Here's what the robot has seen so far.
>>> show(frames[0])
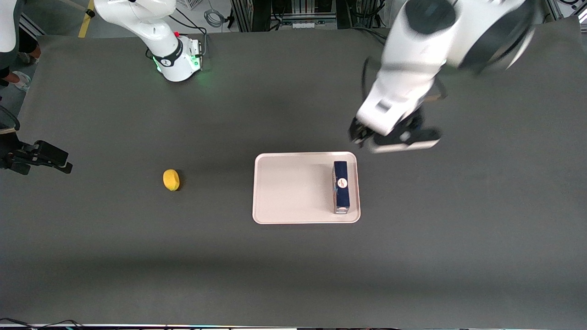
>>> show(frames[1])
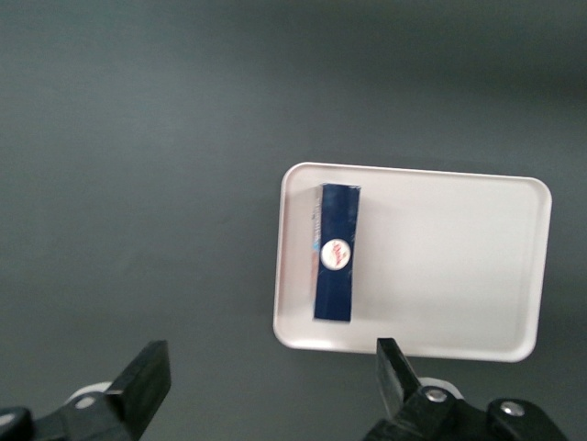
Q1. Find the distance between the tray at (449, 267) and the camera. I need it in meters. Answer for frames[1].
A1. 0.485

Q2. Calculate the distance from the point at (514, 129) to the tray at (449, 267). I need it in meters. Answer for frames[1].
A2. 0.201

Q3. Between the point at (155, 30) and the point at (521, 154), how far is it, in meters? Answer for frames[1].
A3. 0.512

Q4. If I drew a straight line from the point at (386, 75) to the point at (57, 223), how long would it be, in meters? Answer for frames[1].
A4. 0.485

